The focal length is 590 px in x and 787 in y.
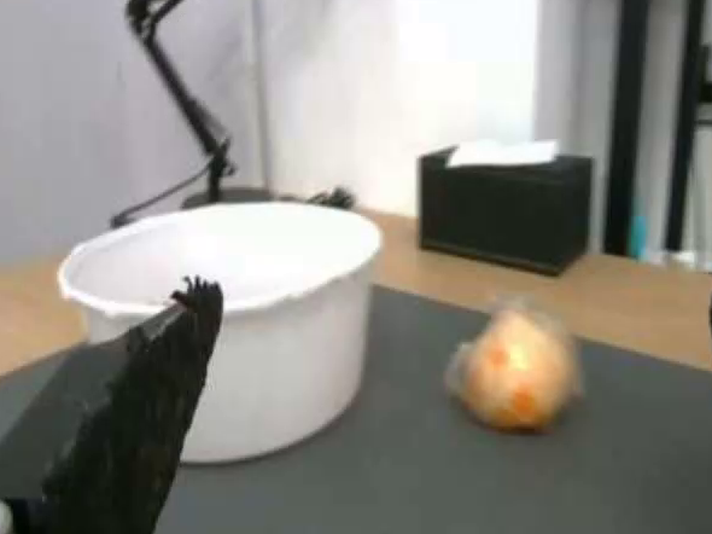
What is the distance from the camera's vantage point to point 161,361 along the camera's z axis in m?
0.105

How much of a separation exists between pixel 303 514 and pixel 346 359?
0.305 ft

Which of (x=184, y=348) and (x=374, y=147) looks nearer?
(x=184, y=348)

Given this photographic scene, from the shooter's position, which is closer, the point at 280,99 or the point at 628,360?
the point at 628,360

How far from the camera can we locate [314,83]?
1026 mm

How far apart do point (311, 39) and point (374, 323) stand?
0.534 meters

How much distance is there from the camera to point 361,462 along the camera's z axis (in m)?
0.406

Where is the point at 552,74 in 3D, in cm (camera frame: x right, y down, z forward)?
(27.9, -20.5, 82.2)

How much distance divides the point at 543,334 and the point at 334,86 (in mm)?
654

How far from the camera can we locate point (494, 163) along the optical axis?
0.703 meters

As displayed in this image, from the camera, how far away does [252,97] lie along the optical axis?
3.554ft

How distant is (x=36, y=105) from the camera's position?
1.072 meters

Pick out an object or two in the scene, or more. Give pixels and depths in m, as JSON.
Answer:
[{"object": "bowl", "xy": [238, 317], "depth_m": 0.359}]

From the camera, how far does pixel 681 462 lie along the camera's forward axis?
37.4 cm

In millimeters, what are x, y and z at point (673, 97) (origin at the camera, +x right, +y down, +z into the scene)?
(708, -285, 1257)

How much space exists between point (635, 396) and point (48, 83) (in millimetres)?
1026

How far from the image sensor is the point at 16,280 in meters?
0.773

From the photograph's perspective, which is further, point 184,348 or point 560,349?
point 560,349
